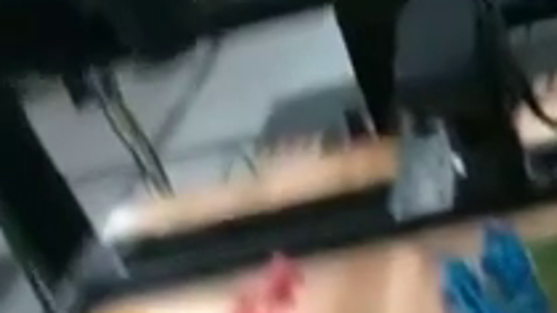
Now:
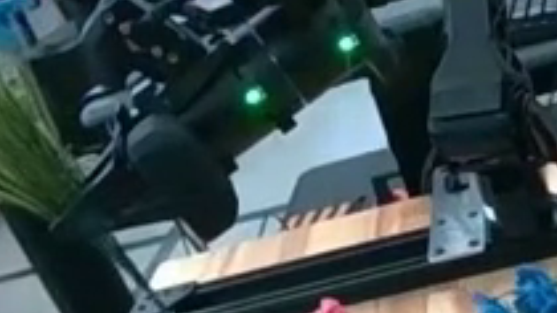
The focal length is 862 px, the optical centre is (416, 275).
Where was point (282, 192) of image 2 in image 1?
[253, 118]
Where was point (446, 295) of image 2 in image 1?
[409, 252]
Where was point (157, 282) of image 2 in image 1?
[111, 232]
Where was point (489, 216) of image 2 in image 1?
[457, 168]
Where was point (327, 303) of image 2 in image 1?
[285, 262]
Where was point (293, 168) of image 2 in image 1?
[266, 97]
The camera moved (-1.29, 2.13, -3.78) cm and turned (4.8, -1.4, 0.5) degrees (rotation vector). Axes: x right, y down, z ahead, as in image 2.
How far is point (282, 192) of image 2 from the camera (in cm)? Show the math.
In image 1: (253, 118)
Lens distortion: small
Without the rotation = (253, 118) rotated by (-4.8, 1.4, -0.5) degrees = (275, 193)
Parallax in x = 275 - 282 = -7 px, too small to triangulate
Estimated depth ≈ 329.3 cm
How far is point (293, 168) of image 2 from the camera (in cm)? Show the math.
In image 1: (266, 97)
Lens distortion: small
Without the rotation = (266, 97) rotated by (-4.8, 1.4, -0.5) degrees = (288, 173)
Parallax in x = 288 - 293 = -5 px, too small to triangulate
Estimated depth ≈ 345.5 cm
